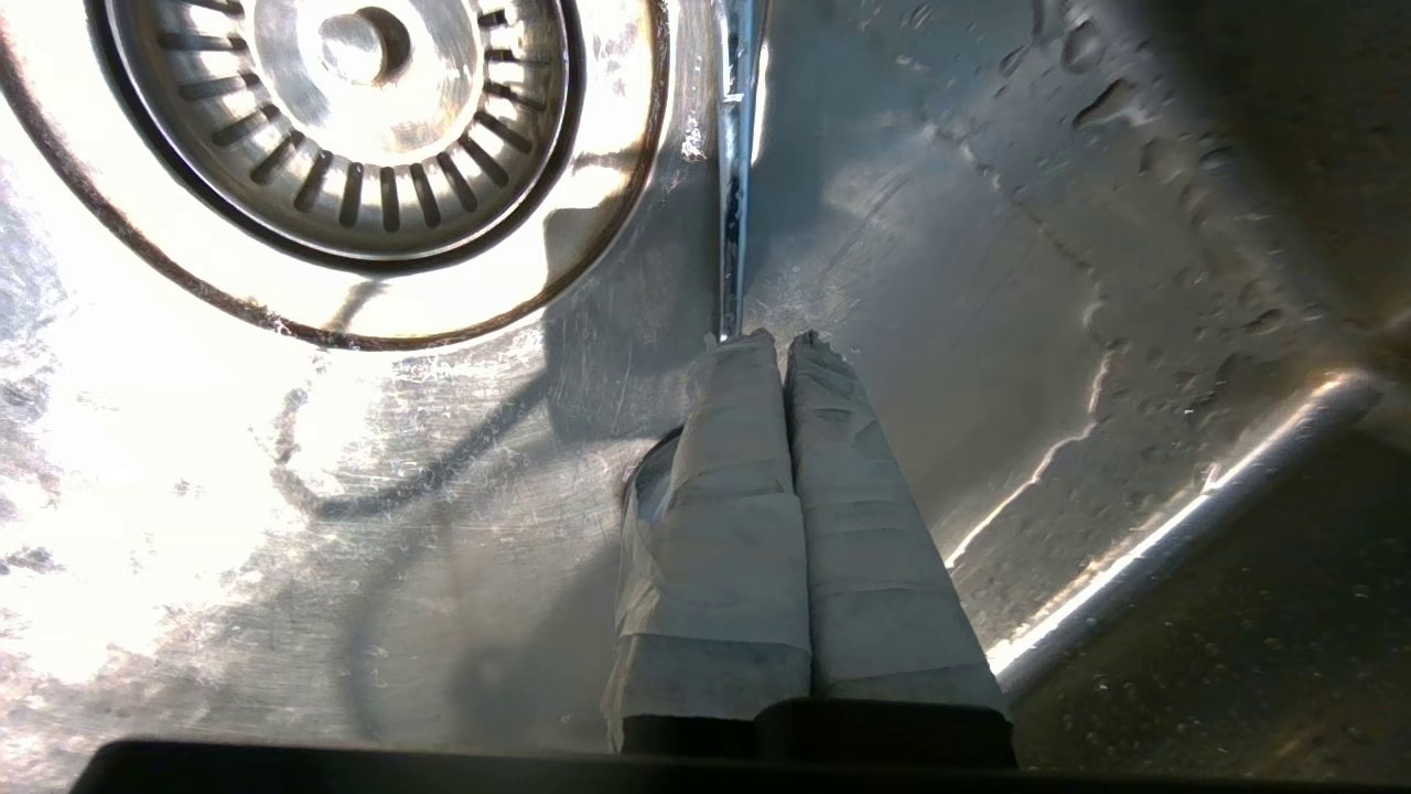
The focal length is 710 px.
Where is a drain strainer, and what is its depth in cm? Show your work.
Position in the image: (359, 114)
Edges: (160, 130), (561, 130)
Size in the image = 561 - 160 = 401 px
Actual size ≈ 7.9 cm
Distance = focal length * actual size / size in the image = 710 * 7.9 / 401 = 14.0 cm
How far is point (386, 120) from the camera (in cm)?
14.8
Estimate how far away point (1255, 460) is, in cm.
20.1
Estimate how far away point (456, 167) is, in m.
0.154
